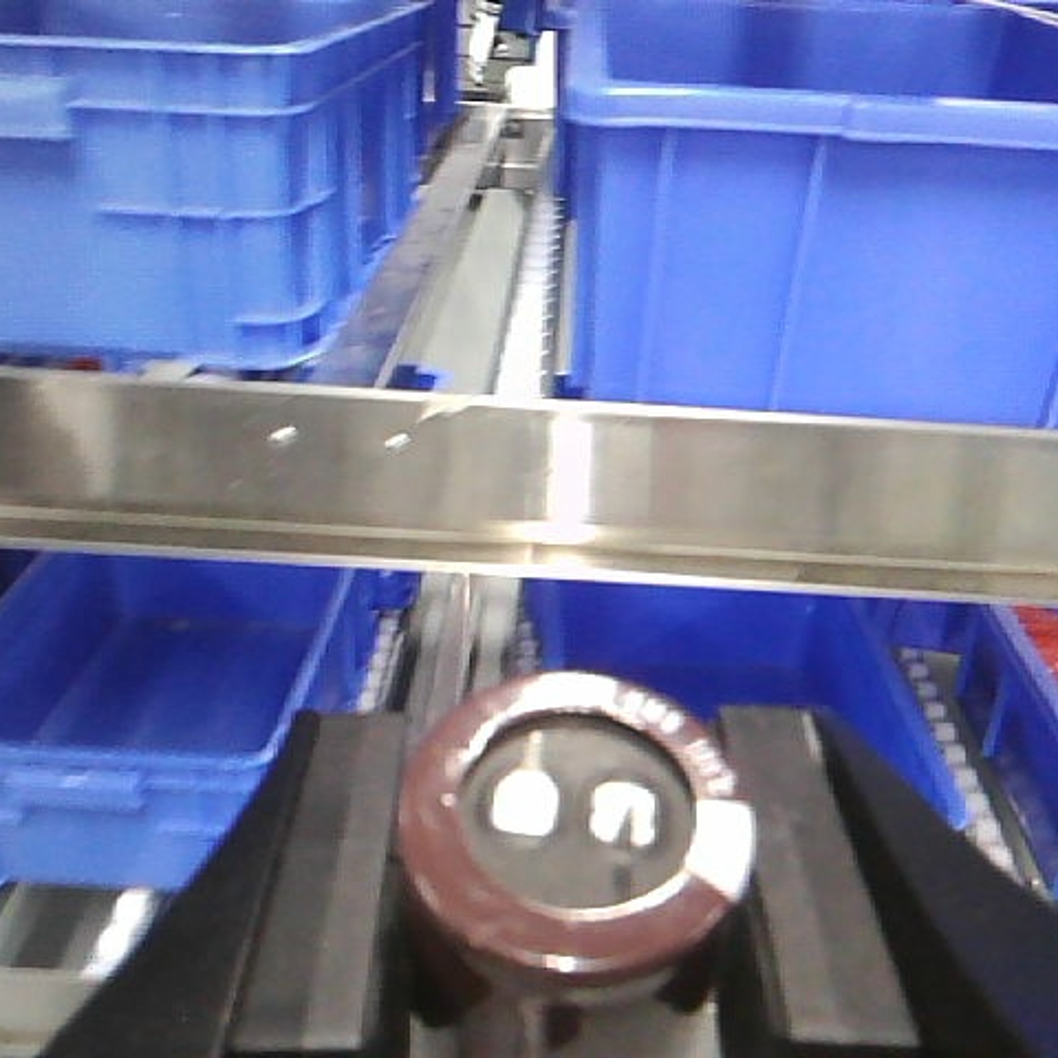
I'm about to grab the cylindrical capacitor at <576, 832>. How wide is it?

28 millimetres

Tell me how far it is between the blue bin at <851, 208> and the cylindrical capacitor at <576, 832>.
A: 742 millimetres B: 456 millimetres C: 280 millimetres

B

